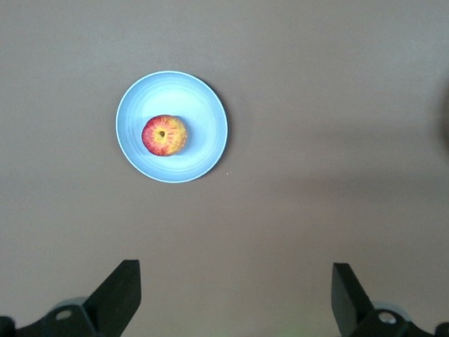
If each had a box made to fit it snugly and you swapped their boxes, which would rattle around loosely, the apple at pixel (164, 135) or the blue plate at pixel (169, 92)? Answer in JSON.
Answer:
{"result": "the apple"}
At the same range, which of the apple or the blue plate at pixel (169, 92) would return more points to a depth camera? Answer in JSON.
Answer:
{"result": "the blue plate"}
